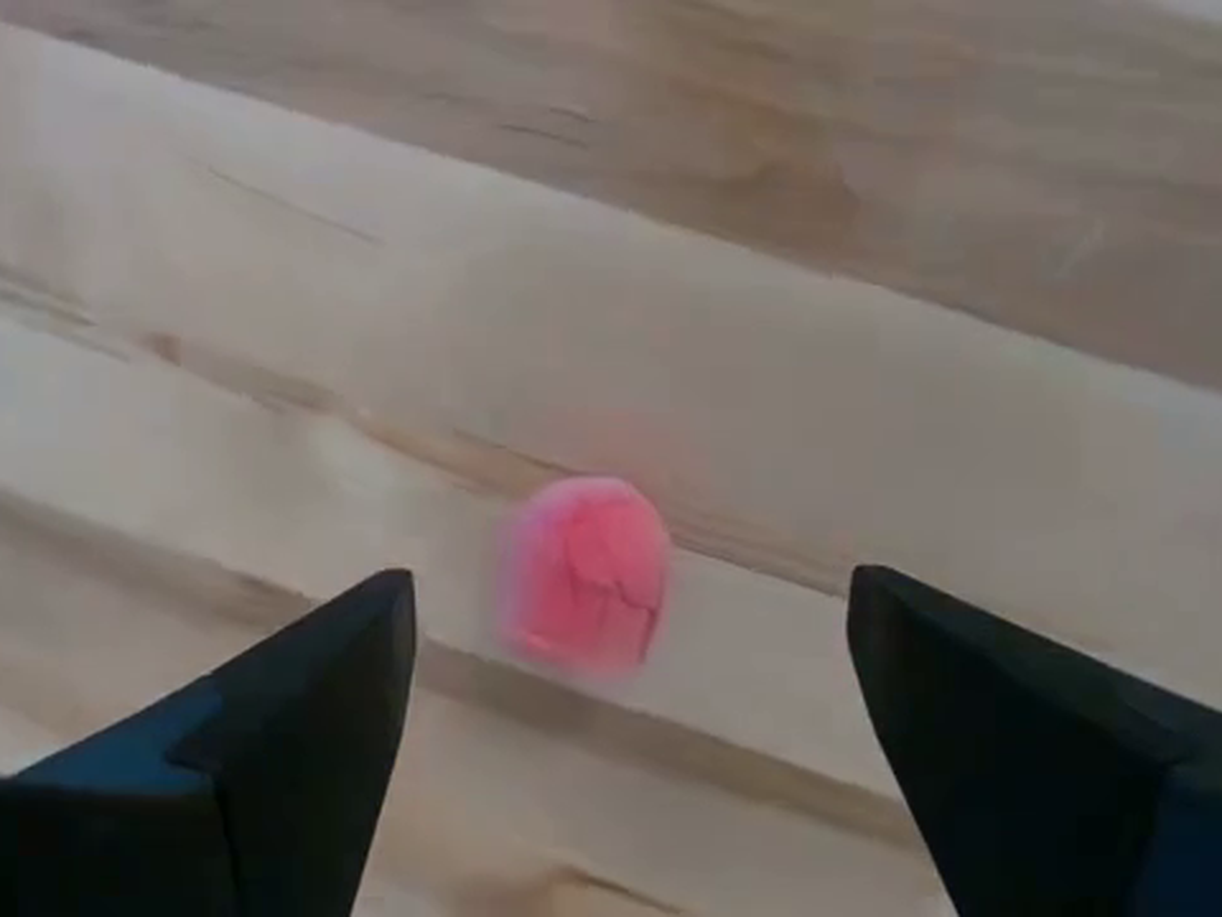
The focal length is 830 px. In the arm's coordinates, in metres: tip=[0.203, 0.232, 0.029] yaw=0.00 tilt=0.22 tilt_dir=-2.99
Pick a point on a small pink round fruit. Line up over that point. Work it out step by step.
Small pink round fruit: pixel (589, 543)
Spot straight below the gripper: (675, 480)
Gap right in the picture ≈ -0.014 m
Gap up in the picture ≈ -0.010 m
Picture right, in the arm's axes = (cos(yaw), sin(yaw)) = (cos(0.00), sin(0.00)) = (1.000, 0.000)
Picture up, in the arm's axes = (-sin(yaw), cos(yaw)) = (0.000, 1.000)
Move = gap right * picture right + gap up * picture up = -0.014 * (1.000, 0.000) + (-0.010) * (0.000, 1.000) = (-0.014, -0.010) m
Target = tip + move = (0.203, 0.232) + (-0.014, -0.010) = (0.189, 0.222) m
Distance to move = sqrt((-0.014)^2 + (-0.010)^2) = 0.017 m
Lined up before the move (within 0.02 m)? 0.017 < 0.02, so yes
